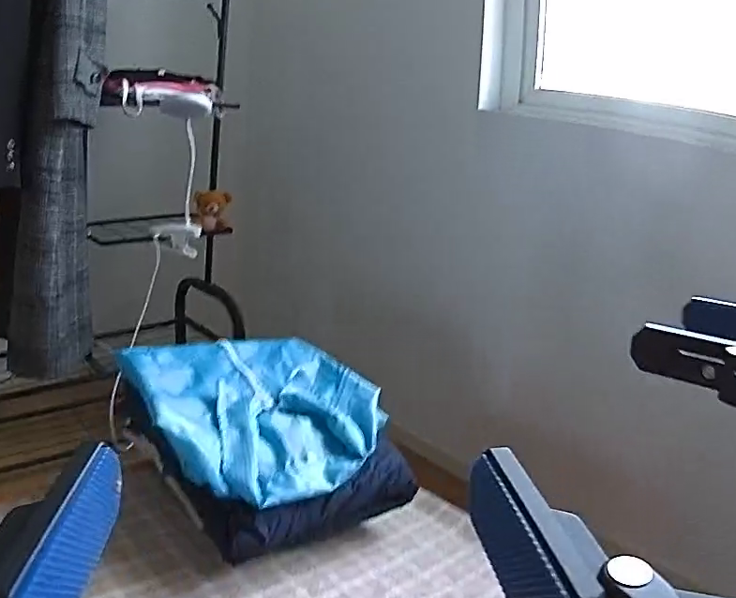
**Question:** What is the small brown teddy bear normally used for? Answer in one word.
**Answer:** Play

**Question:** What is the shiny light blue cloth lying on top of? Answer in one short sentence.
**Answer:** The light blue cloth is lying on top of a folded dark navy garment.

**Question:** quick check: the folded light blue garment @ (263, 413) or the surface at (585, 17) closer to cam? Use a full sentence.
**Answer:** Between the folded light blue garment @ (263, 413) and the surface at (585, 17), the one closer to the camera is the folded light blue garment @ (263, 413).

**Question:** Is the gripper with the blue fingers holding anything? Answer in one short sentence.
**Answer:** No, the gripper is open and is not holding anything.

